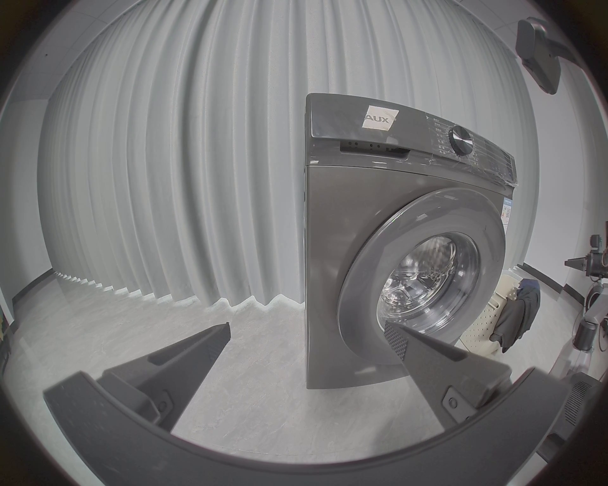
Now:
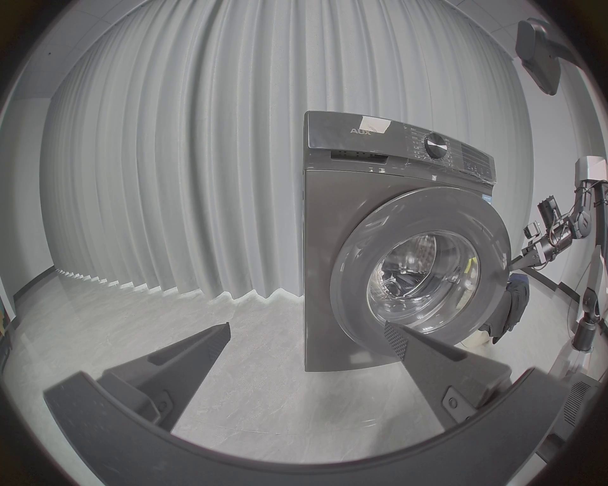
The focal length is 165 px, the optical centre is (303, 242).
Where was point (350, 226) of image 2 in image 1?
[363, 236]
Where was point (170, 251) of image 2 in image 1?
[164, 256]
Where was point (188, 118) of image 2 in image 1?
[180, 114]
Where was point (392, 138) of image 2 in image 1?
[414, 128]
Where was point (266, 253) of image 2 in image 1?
[264, 259]
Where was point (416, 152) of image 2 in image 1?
[441, 147]
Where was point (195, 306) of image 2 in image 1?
[191, 314]
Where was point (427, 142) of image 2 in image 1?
[452, 136]
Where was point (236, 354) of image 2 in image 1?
[232, 368]
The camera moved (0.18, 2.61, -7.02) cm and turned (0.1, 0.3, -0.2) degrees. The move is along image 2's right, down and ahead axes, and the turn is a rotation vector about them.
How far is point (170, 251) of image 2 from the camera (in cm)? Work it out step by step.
In image 1: (164, 256)
Lens distortion: too large to triangulate
Depth: about 86.8 cm
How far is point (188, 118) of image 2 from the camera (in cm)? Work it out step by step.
In image 1: (180, 114)
Lens distortion: too large to triangulate
Depth: about 61.9 cm
